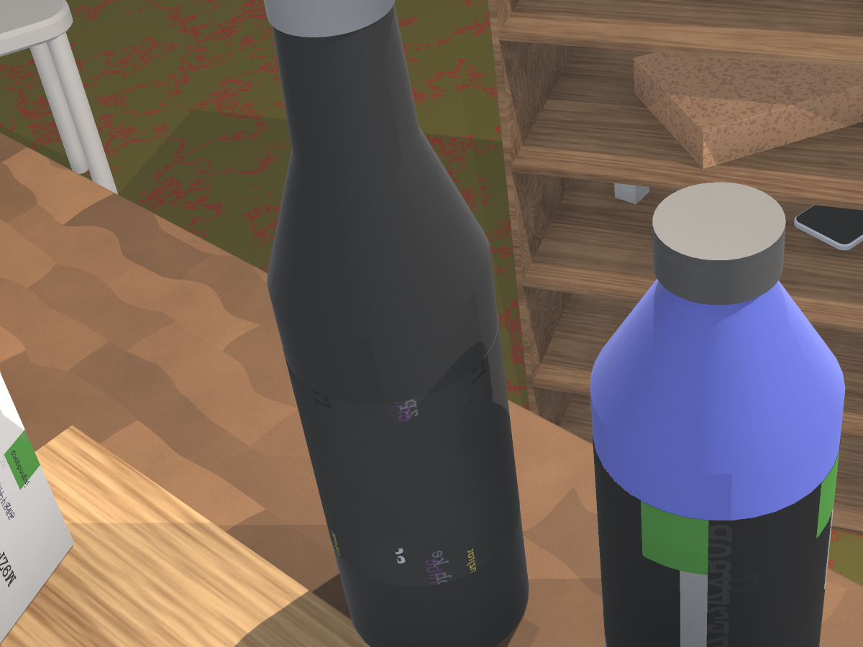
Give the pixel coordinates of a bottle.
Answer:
(715, 438)

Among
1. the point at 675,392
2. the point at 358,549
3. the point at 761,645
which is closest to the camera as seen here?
the point at 675,392

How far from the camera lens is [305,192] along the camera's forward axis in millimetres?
338

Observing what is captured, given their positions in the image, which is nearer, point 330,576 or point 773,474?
point 773,474

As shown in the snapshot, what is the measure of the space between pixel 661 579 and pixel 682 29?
3.250ft

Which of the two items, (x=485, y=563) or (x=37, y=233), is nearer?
(x=485, y=563)

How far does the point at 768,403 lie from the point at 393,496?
0.364ft

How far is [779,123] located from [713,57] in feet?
0.396

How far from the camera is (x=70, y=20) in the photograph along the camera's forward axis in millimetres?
1817

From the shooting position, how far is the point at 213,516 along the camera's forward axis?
19.53 inches

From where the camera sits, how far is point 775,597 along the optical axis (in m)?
0.360

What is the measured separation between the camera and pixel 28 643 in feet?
1.511

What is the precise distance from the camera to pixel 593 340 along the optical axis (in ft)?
5.393

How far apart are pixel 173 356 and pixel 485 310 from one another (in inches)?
9.31

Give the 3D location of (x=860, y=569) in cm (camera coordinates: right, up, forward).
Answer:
(47.7, -27.3, 154.0)

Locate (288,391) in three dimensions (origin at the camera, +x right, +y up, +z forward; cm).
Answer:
(-5.6, -2.7, 54.2)

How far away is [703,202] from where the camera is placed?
1.062 feet

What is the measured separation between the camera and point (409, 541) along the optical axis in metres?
0.395
